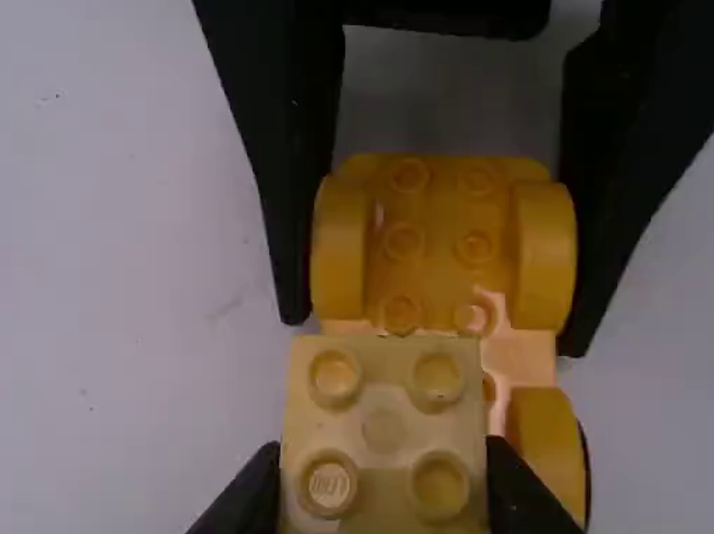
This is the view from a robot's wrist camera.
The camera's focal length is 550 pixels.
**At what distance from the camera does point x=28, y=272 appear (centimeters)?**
It's roughly 15.6 centimeters from the lens.

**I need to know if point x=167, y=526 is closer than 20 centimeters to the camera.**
yep

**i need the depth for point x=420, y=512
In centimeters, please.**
Somewhere near 7.9 centimeters.

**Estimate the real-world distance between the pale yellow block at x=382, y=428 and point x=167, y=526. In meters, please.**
Looks like 0.078 meters.

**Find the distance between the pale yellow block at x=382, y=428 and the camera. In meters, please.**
I'd say 0.086 meters.

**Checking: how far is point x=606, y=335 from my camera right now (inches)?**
Roughly 5.4 inches.

